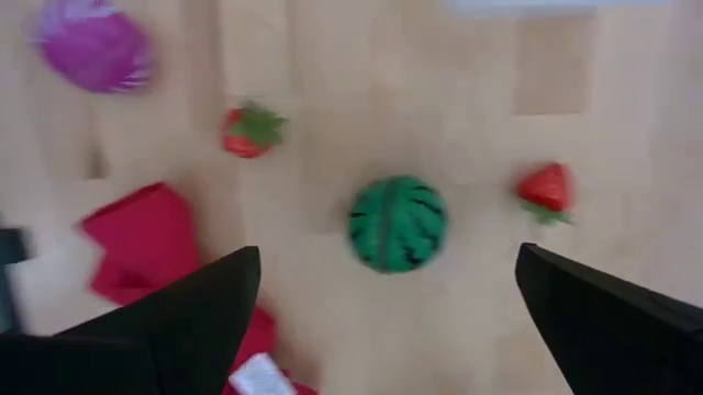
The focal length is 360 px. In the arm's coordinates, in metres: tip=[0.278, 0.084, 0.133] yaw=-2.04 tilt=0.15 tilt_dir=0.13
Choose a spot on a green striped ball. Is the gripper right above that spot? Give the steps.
Green striped ball: at (397, 223)
Spot straight below the gripper: (386, 192)
Offset right in the image ≈ 0.006 m
Offset up in the image ≈ -0.017 m
Image right, in the arm's axes = (cos(yaw), sin(yaw)) = (cos(-2.04), sin(-2.04)) = (-0.452, -0.892)
Image up, in the arm's axes = (-sin(yaw), cos(yaw)) = (0.892, -0.452)
Move = offset right × image right + offset up × image up = 0.006 × (-0.452, -0.892) + (-0.017) × (0.892, -0.452) = (-0.018, 0.002) m
Target = tip + move = (0.278, 0.084) + (-0.018, 0.002) = (0.260, 0.086) m
Length of the move = √((-0.018)² + 0.002²) = 0.018 m
Lined up (within 0.02 m)? 0.018 < 0.02, so yes
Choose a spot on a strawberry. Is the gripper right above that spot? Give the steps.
Strawberry: at (546, 188)
Spot straight below the gripper: (386, 192)
Offset right in the image ≈ 0.100 m
Offset up in the image ≈ -0.001 m
Image right, in the arm's axes = (cos(yaw), sin(yaw)) = (cos(-2.04), sin(-2.04)) = (-0.452, -0.892)
Image up, in the arm's axes = (-sin(yaw), cos(yaw)) = (0.892, -0.452)
Move = offset right × image right + offset up × image up = 0.100 × (-0.452, -0.892) + (-0.001) × (0.892, -0.452) = (-0.046, -0.089) m
Target = tip + move = (0.278, 0.084) + (-0.046, -0.089) = (0.232, -0.005) m
Length of the move = √((-0.046)² + (-0.089)²) = 0.100 m
Lined up (within 0.02 m)? 0.100 ≥ 0.02, so no
